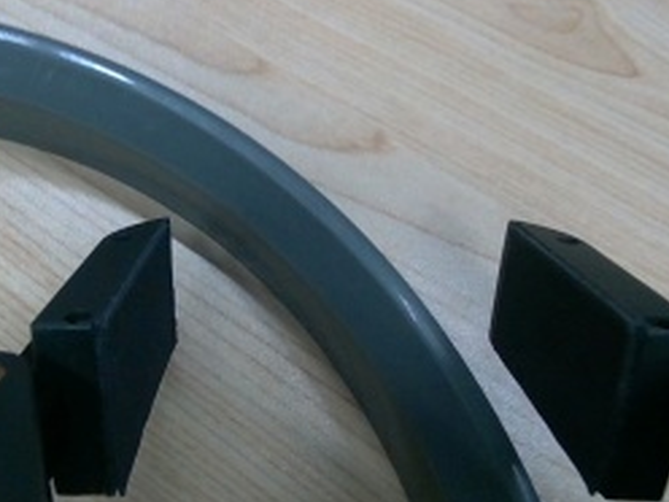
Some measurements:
Q: Estimate how far from the lens point x=419, y=230 is. Use centimeters.
A: 13
Q: Is point x=481, y=233 less than 7 cm out from the lens?
A: No
Q: Between point x=489, y=114 and point x=289, y=460, which is further from where the shot was taken?
A: point x=489, y=114
Q: Point x=524, y=333 — depth in centimeters?
A: 9
Q: What's the distance to point x=160, y=182 from the camera position in centimeters?
A: 11
